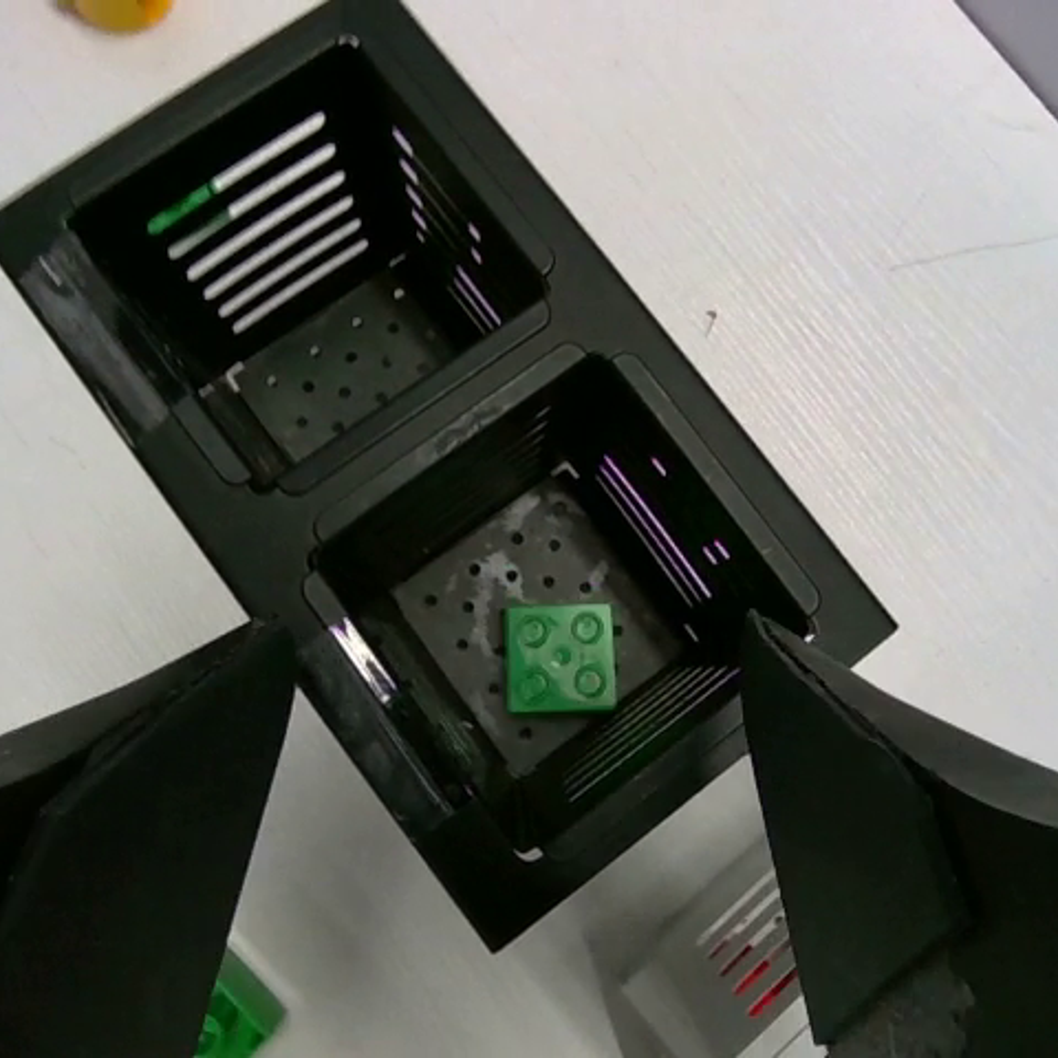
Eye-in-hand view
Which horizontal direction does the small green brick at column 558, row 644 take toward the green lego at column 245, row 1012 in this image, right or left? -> Left
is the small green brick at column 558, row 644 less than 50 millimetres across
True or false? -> True
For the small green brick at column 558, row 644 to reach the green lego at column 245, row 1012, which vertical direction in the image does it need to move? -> Down
